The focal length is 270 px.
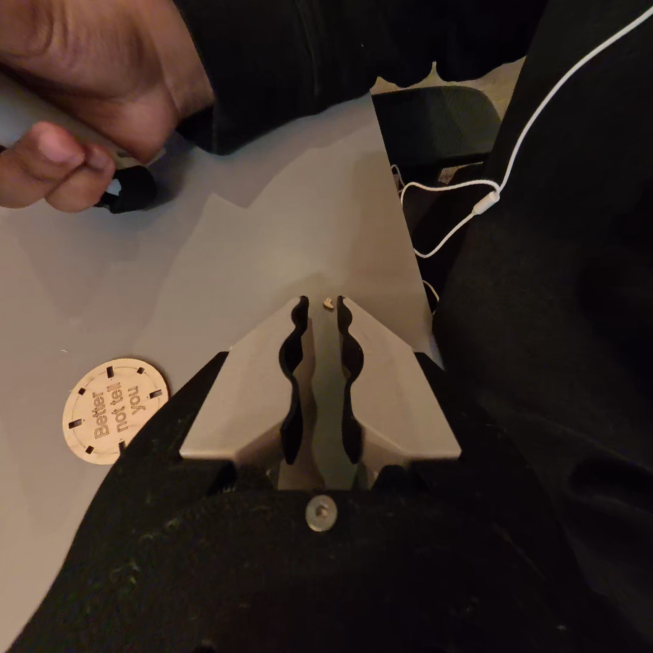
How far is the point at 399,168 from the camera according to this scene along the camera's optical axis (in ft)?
0.894

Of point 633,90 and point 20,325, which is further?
point 20,325

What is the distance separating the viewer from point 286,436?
69mm

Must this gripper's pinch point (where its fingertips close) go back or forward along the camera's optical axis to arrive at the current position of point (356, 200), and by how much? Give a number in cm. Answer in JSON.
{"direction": "forward", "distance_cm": 3.6}

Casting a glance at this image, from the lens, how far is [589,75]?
3.98 inches

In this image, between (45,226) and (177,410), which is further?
(45,226)

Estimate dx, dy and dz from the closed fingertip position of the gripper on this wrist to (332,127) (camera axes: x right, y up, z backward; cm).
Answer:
(0.4, 13.6, -5.5)

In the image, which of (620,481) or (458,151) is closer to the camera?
(620,481)

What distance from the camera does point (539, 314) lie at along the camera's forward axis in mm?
119

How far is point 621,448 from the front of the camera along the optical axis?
100 millimetres

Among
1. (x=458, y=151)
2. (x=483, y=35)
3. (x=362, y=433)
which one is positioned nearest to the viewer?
(x=362, y=433)

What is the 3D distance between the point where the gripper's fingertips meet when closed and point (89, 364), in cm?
13.7

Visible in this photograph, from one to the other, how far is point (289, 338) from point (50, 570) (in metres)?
0.158

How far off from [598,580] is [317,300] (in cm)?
16.8

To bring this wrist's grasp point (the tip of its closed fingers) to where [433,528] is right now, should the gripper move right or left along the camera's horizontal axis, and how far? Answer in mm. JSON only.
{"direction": "right", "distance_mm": 19}

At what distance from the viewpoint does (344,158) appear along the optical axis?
0.654 ft

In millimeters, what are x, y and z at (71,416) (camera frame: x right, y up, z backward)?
(-133, -47, -143)

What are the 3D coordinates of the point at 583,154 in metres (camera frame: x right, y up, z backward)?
(0.099, 0.066, -0.106)

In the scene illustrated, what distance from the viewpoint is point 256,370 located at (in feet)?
0.288

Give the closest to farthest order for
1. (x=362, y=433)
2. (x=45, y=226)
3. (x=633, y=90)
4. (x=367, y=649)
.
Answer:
(x=367, y=649)
(x=362, y=433)
(x=633, y=90)
(x=45, y=226)

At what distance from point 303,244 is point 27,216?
181 millimetres

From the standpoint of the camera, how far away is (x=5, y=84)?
10.8 cm

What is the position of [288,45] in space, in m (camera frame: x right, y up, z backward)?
(-0.022, 0.168, -0.164)

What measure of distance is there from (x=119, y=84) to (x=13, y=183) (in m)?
0.066

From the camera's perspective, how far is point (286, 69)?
0.171 meters

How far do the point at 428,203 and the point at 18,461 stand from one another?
282 millimetres

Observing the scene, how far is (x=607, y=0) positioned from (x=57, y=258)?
0.935 feet
